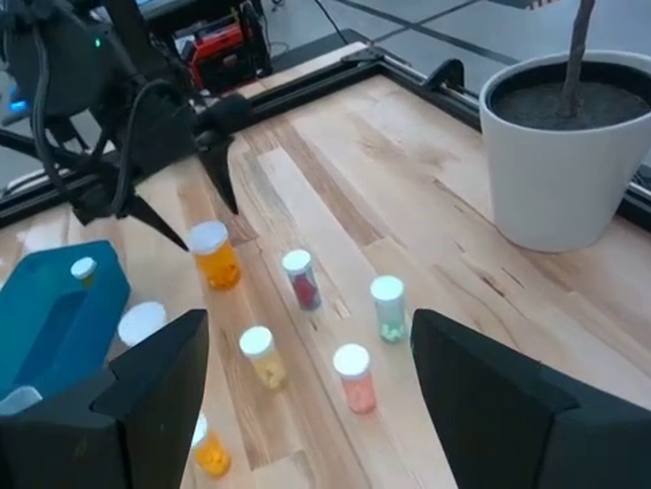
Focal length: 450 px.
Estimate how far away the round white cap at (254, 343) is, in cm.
36.6
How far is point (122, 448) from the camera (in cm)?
6.2
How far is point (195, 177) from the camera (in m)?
0.70
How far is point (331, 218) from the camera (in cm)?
53.7
